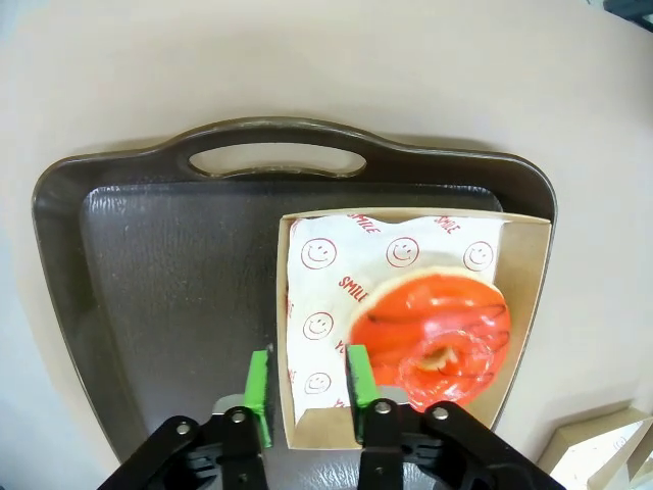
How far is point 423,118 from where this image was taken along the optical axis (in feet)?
0.591

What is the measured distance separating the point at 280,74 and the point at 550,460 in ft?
1.251

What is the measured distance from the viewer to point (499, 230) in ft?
0.604

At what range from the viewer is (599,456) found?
28.7 cm

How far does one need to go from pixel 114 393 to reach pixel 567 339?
0.345 metres

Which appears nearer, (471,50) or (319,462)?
(471,50)

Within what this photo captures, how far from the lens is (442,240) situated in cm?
18.0

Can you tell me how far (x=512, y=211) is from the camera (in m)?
0.188

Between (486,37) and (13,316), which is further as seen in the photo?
(13,316)

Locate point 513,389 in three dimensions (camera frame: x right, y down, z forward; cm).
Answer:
(15.0, 10.6, 24.6)

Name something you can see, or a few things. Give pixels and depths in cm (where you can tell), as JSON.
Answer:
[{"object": "brown cardboard box", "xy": [524, 307], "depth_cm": 17.9}, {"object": "glossy red ring donut", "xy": [435, 326]}]

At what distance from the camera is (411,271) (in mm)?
180

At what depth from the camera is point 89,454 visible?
0.281 m

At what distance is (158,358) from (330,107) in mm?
192

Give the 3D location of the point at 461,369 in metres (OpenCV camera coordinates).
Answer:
(0.075, 0.061, 0.179)

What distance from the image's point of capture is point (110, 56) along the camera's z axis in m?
0.164

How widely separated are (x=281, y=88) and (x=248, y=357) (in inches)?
6.34

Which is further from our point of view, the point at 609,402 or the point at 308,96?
the point at 609,402
